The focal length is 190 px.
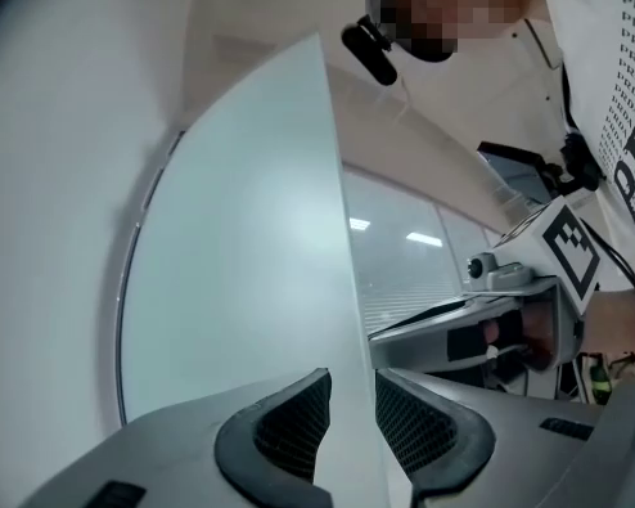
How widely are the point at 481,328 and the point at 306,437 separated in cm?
10.8

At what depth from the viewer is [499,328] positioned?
7.6cm

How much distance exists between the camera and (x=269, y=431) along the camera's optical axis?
0.05 m

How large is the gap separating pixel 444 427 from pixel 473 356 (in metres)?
0.06

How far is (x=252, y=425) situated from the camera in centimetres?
4.9

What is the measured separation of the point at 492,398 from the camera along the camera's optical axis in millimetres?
44

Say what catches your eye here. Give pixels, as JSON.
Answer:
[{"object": "pane", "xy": [243, 268]}]

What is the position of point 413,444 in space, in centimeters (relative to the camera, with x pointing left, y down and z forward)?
(-4.2, 8.9, 5.8)

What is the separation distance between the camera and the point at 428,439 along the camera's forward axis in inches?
1.95

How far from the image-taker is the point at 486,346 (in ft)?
0.24

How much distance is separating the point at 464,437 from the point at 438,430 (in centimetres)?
1.7

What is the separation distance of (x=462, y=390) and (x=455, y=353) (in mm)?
31

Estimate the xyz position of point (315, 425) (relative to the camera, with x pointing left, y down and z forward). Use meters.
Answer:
(0.004, 0.089, 0.079)

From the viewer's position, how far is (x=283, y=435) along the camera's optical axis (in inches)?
2.31

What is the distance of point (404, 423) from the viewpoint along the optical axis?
0.223 feet
